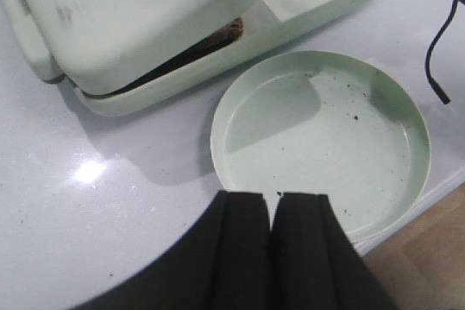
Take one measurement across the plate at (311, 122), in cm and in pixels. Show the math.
True size ≈ 18.4 cm
Edge pixels: (219, 104), (427, 175)
Size in pixels = sqrt((427 - 219)^2 + (175 - 104)^2) = 220 px
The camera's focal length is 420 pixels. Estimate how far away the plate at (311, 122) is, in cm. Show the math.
Depth = focal length * true size / size in pixels = 420 * 18.4 / 220 = 35.1 cm
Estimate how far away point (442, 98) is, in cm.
40.3
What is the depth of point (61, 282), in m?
0.313
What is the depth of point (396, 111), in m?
0.386
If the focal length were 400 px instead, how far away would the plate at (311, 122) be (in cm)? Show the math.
Depth = focal length * true size / size in pixels = 400 * 18.4 / 220 = 33.5 cm
